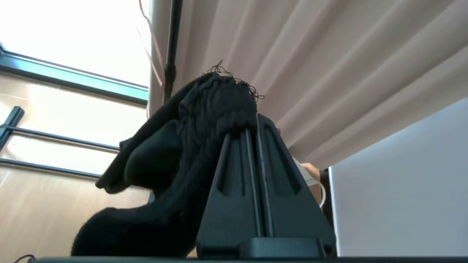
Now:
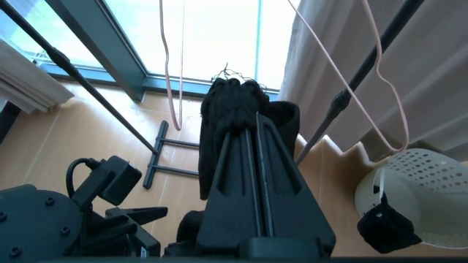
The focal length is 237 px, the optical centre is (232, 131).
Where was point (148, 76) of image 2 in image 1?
[4, 54]
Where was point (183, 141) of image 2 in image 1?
[42, 131]
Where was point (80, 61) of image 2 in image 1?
out of view
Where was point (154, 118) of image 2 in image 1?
[5, 103]
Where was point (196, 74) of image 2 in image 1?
[69, 62]
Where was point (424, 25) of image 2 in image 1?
[246, 25]
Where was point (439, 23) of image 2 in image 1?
[254, 24]
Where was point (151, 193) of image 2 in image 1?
out of view
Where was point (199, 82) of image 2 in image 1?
[72, 71]
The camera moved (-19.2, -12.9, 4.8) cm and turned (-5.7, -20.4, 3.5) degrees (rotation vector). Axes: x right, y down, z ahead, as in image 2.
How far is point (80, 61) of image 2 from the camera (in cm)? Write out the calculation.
In image 1: out of view, so can't triangulate
Estimated depth ≈ 140.8 cm
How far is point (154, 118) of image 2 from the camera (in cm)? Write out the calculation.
In image 1: (5, 103)
Lens distortion: too large to triangulate
Estimated depth ≈ 130.3 cm
